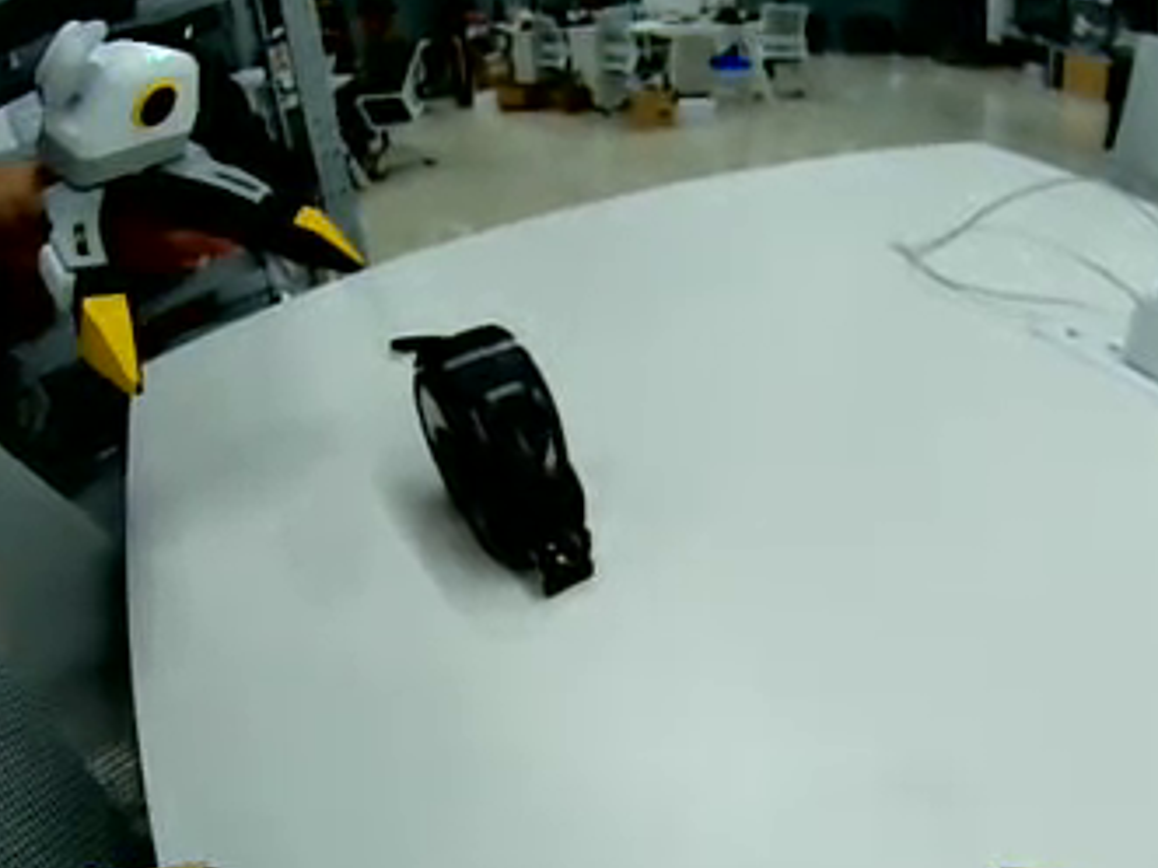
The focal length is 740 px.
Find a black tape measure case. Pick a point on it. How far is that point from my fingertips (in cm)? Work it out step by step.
Where the fingertips would meet: pixel (626, 848), depth ≈ 12.5 cm
Black tape measure case: pixel (491, 418), depth ≈ 28.0 cm
Forward = object depth - fingertip depth = 28.0 - 12.5 = 15.5 cm
Right of the fingertips ≈ -4.7 cm
Down from the fingertips ≈ -9.7 cm
Total distance = √(forward² + right² + down²) = √(15.5² + (-4.7)² + (-9.7)²) = 18.9 cm
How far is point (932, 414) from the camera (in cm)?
37.8
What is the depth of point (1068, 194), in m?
0.74
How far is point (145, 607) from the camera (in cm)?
30.6
